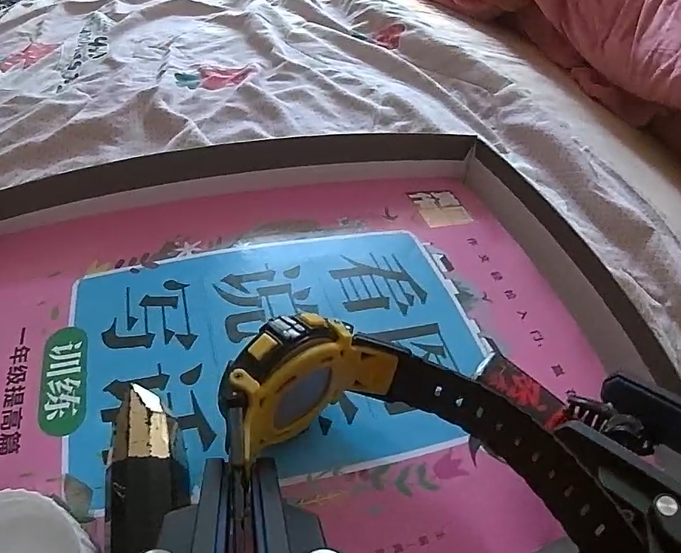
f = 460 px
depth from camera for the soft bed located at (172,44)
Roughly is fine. 42 centimeters
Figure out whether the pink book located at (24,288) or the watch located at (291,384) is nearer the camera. the watch
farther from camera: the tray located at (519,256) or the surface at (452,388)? the tray located at (519,256)
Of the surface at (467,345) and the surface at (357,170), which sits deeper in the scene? the surface at (357,170)
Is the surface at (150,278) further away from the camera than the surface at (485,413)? yes
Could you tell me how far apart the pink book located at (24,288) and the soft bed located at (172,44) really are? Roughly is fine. 35 centimeters
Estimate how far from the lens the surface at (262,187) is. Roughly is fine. 24 centimeters
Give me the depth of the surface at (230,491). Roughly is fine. 10 centimeters
